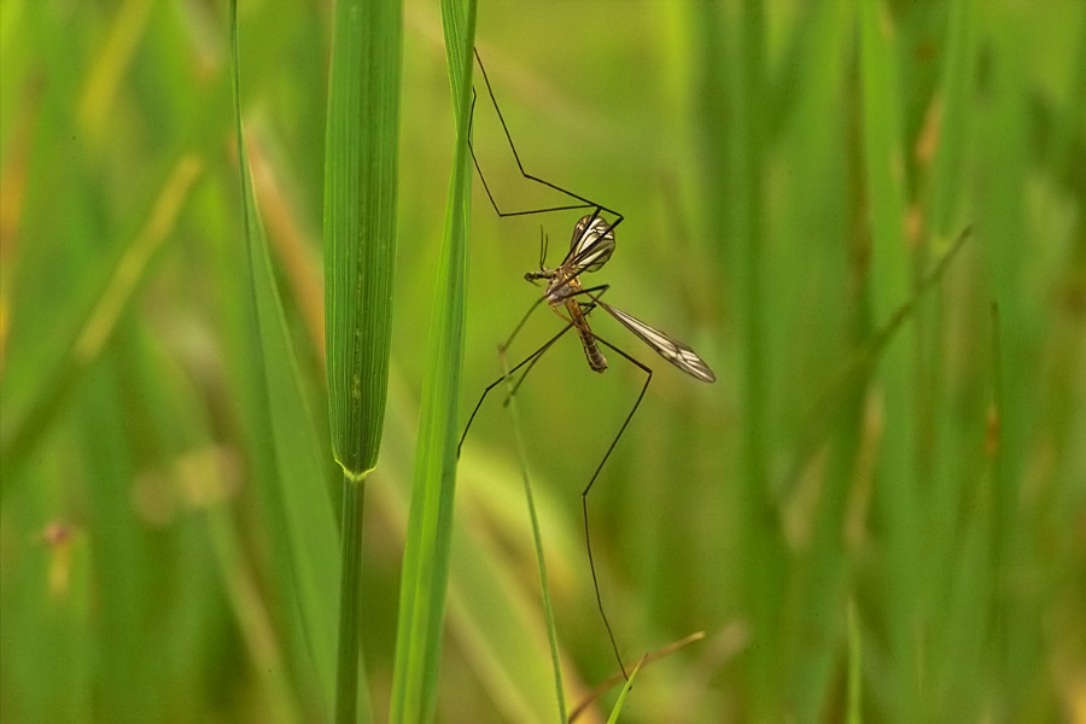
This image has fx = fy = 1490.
What's the camera depth reading for the crane fly in centimetres? Tell me briefly.
Answer:
It's 17.0 cm away.
How long is the crane fly from one end to the other in centimetres? Tell me briefly.
Answer:
Maybe 6.8 cm.
